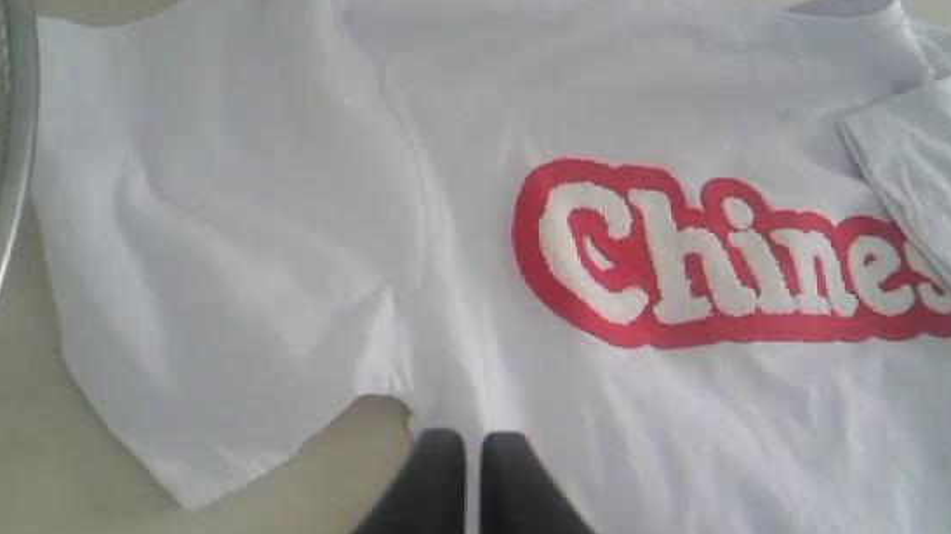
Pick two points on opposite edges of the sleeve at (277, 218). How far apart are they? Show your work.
Actual span ≈ 12.8 cm
Endpoints: (37, 207), (421, 225)
Span in the image = √((421 - 37)² + (225 - 207)²) = 384 px
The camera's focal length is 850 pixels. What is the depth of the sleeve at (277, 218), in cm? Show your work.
Depth = focal length × actual span / span in the image = 850 × 12.8 / 384 = 28.3 cm
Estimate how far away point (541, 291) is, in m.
0.34
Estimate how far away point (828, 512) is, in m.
0.36
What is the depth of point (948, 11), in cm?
58.0
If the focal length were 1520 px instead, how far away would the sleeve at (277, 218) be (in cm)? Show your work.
Depth = focal length × actual span / span in the image = 1520 × 12.8 / 384 = 50.7 cm
